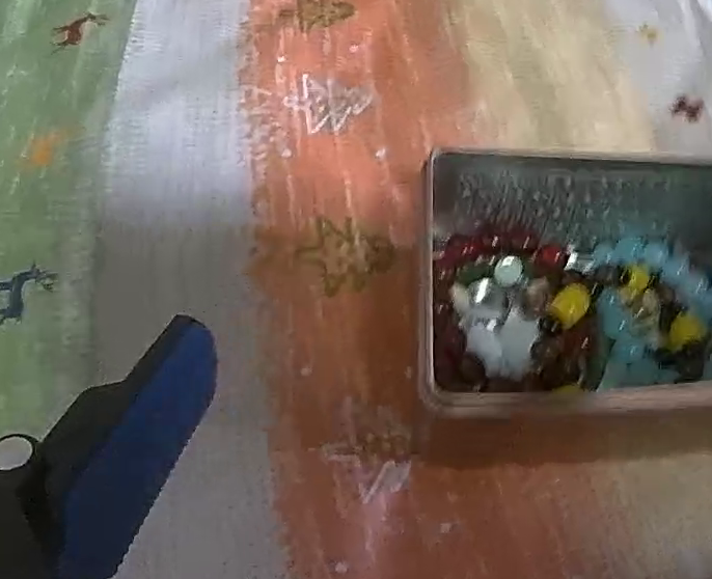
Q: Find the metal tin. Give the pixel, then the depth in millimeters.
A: (x=621, y=281), 241 millimeters
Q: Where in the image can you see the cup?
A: I'd need a view that shows the cup, and this one doesn't.
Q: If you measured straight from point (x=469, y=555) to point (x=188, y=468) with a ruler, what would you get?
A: around 101 millimeters
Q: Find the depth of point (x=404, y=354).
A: around 246 millimeters
